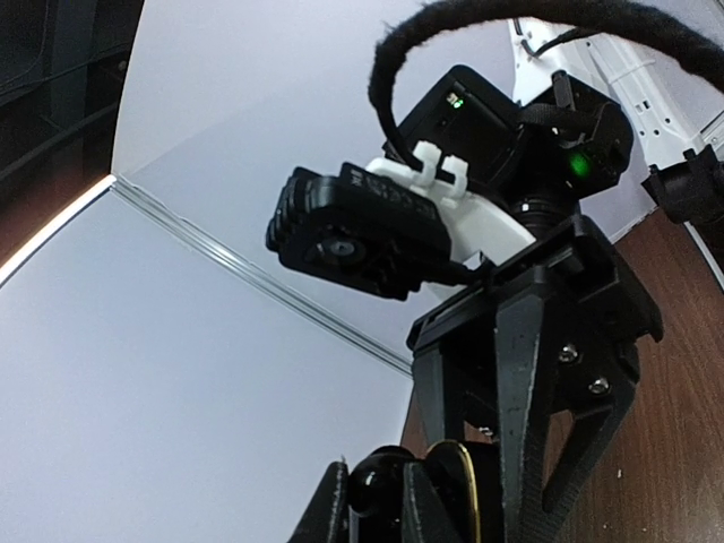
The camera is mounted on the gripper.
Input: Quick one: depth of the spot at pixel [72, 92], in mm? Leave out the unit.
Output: 1721
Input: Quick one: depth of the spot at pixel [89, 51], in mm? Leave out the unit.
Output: 1636
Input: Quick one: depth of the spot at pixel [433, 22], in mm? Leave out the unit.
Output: 62
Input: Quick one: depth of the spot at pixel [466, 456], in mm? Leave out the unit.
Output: 93
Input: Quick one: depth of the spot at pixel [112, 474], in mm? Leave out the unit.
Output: 507
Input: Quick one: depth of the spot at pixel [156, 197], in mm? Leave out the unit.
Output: 842
